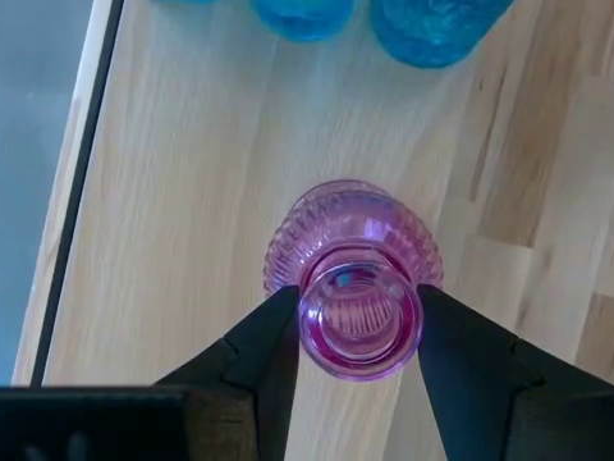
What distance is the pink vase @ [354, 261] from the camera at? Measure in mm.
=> Around 98 mm.
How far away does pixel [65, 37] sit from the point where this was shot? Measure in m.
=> Estimated at 1.106 m.
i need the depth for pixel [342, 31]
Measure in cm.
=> 21.3 cm, roughly.
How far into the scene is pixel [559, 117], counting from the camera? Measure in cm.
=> The camera is 25.0 cm from pixel [559, 117].
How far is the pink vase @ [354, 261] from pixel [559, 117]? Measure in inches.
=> My estimate is 8.8 in.
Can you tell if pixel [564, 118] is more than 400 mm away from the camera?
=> no
